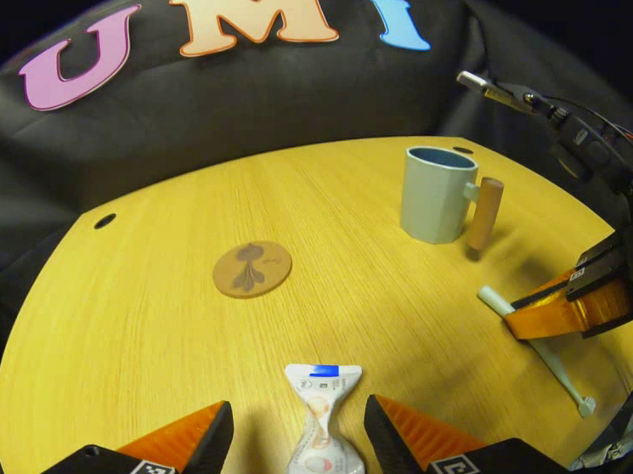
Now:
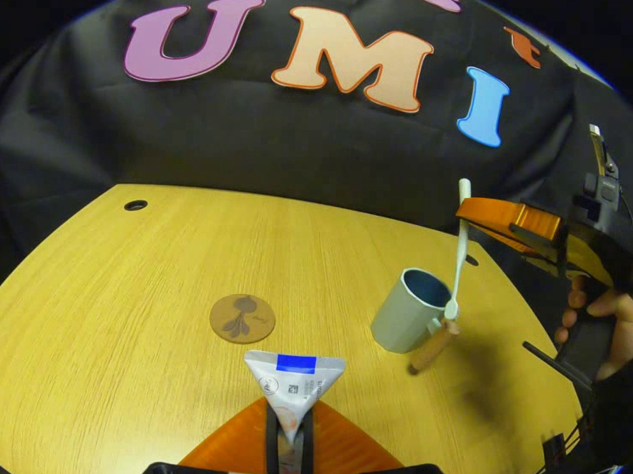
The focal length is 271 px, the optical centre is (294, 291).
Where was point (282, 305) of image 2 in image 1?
[291, 238]
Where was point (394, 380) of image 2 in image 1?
[458, 271]
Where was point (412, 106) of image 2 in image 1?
[331, 35]
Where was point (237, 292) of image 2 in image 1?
[236, 245]
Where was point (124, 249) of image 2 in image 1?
[105, 258]
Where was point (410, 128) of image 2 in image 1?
[341, 53]
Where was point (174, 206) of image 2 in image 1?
[143, 204]
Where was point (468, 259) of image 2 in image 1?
[462, 150]
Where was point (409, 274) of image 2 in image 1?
[416, 151]
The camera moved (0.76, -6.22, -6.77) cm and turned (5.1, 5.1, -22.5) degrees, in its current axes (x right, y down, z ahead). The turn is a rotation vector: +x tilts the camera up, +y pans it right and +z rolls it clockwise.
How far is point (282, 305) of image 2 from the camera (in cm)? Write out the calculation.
Same point in image 1: (291, 238)
Lens distortion: too large to triangulate
Depth by eye ≈ 38.4 cm
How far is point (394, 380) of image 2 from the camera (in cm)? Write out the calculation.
Same point in image 1: (458, 271)
Lens distortion: too large to triangulate
Depth by eye ≈ 31.6 cm
